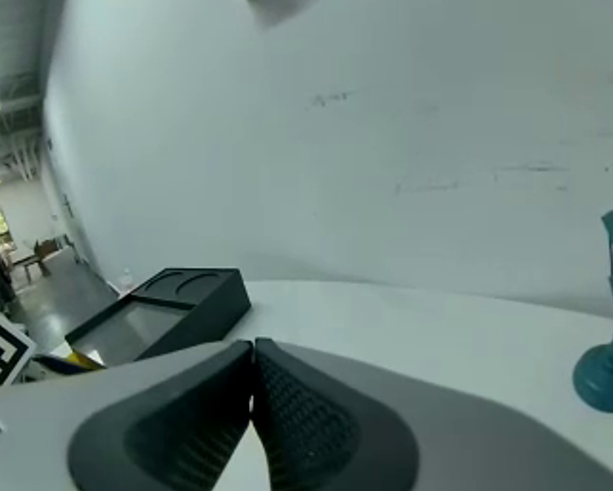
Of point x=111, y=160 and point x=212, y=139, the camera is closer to point x=212, y=139.
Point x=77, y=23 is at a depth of 85cm.
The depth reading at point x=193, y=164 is 70cm.
